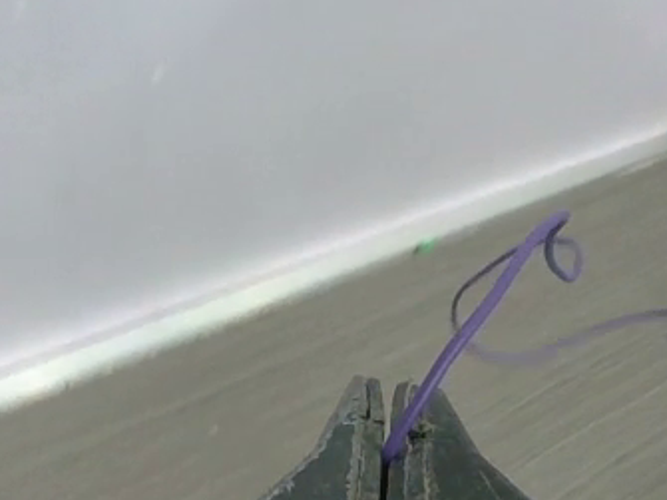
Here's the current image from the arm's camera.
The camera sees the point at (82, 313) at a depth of 24.3 in.
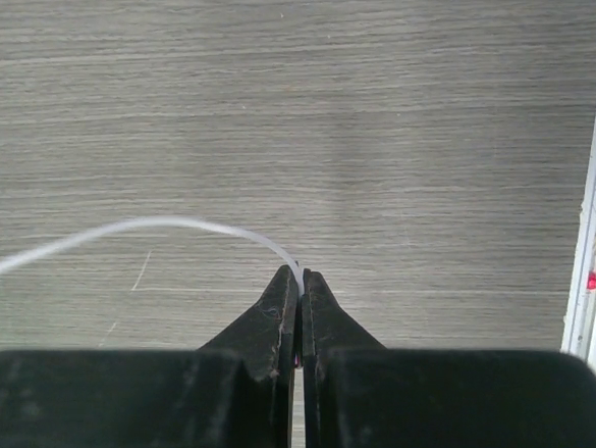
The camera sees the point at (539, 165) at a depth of 8.6 in.
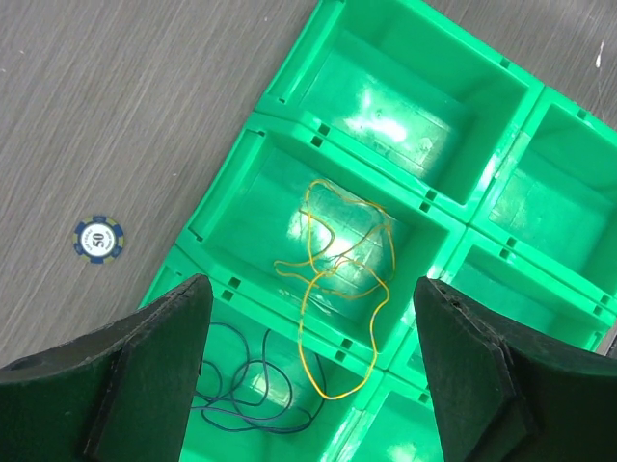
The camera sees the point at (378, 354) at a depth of 11.4 in.
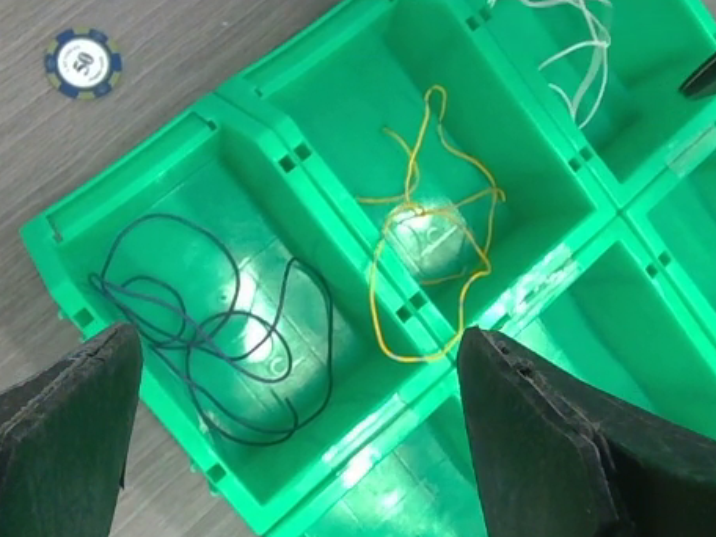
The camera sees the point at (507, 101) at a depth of 13.7 in.
